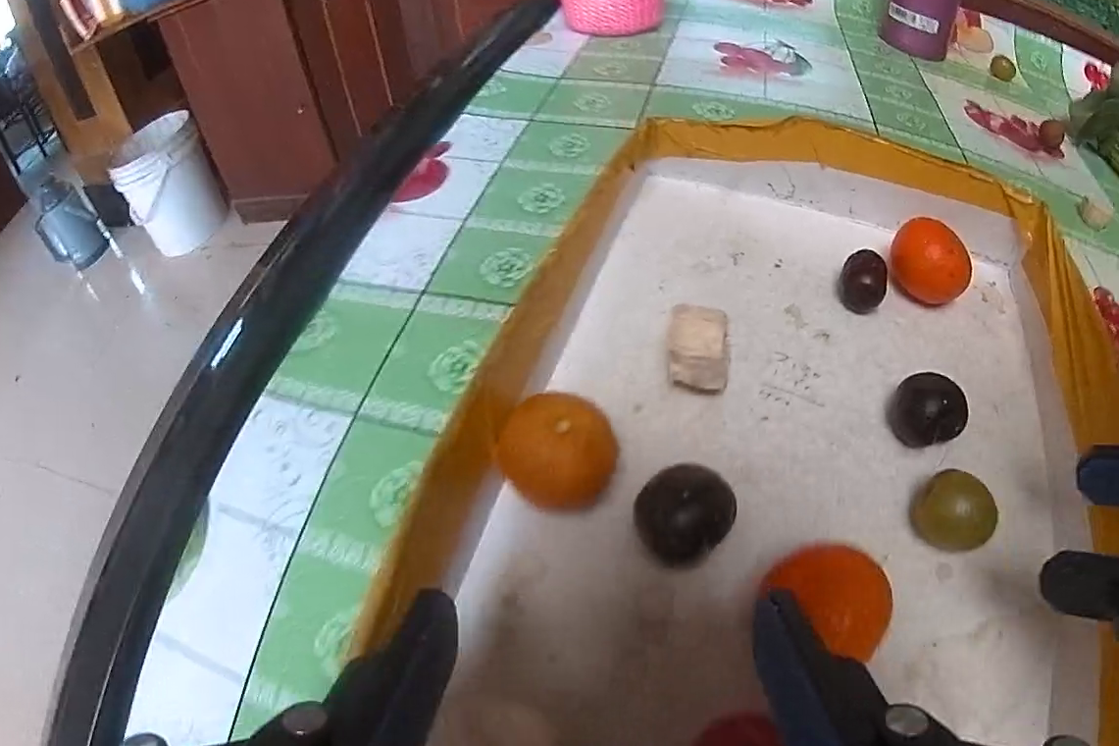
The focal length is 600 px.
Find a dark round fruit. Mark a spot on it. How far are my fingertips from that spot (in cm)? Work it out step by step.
Where the fingertips would meet: at (601, 600), depth: about 13.1 cm
Dark round fruit: at (685, 509), depth: about 15.0 cm
Forward = object depth - fingertip depth = 15.0 - 13.1 = 1.9 cm
Right of the fingertips: about 2.1 cm
Down from the fingertips: about -1.8 cm
Total distance = sqrt(forward^2 + right^2 + down^2) = sqrt(1.9^2 + 2.1^2 + (-1.8)^2) = 3.4 cm
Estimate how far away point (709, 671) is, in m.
0.147
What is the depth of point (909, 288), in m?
0.208
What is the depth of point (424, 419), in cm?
19.1
